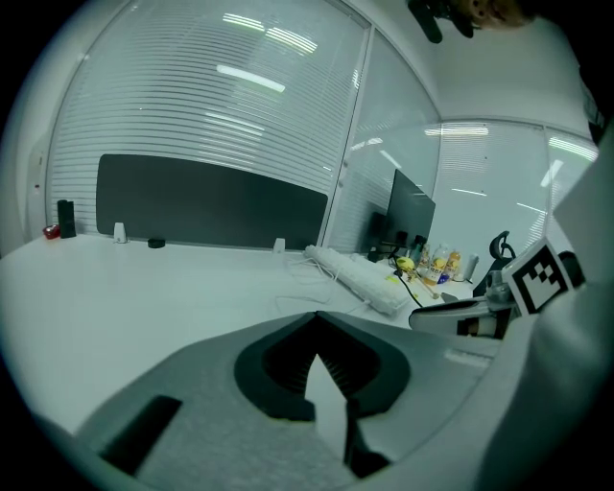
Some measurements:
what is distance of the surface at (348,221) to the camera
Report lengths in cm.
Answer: Approx. 70.0 cm.
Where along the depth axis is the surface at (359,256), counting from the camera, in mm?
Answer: Approx. 637 mm.
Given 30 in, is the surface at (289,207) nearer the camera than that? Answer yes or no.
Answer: Yes.
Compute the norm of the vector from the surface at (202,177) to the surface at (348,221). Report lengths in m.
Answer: Approx. 0.618 m.
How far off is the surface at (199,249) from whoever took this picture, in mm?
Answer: Approx. 369 mm.
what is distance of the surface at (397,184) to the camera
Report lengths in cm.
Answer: Approx. 57.8 cm.
